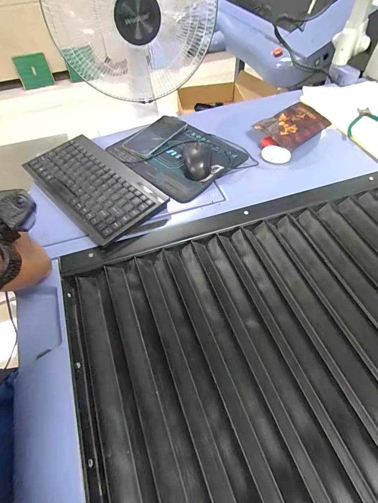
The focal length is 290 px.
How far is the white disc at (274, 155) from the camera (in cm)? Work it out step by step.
Opposite edges: (261, 151), (290, 158)
True size ≈ 6.9 cm
Size in the image = √((290 - 261)² + (158 - 151)²) = 30 px
Depth = focal length × true size / size in the image = 290 × 6.9 / 30 = 66.7 cm
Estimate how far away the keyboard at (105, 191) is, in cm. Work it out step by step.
Opposite edges: (23, 165), (169, 199)
True size ≈ 28.9 cm
Size in the image = √((169 - 23)² + (199 - 165)²) = 150 px
Depth = focal length × true size / size in the image = 290 × 28.9 / 150 = 55.9 cm
